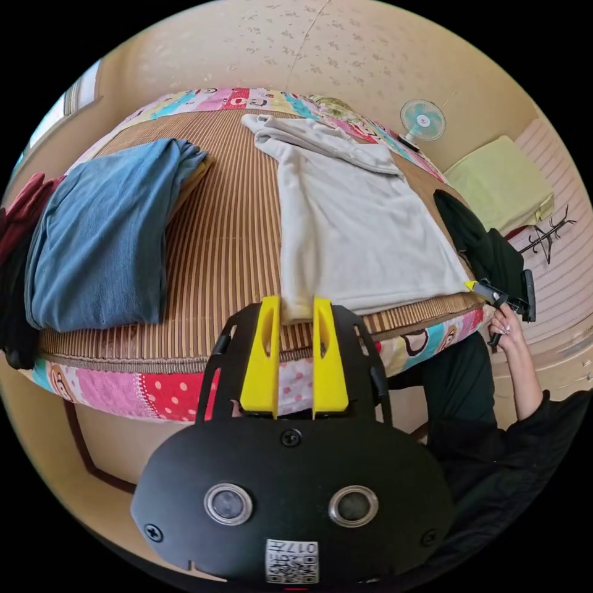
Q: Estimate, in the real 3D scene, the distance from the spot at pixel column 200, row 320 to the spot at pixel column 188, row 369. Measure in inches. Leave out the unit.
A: 1.9
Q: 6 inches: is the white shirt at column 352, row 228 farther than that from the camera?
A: Yes.
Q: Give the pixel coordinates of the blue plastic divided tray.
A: Not found.
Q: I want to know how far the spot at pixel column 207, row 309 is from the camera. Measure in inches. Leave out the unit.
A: 6.3
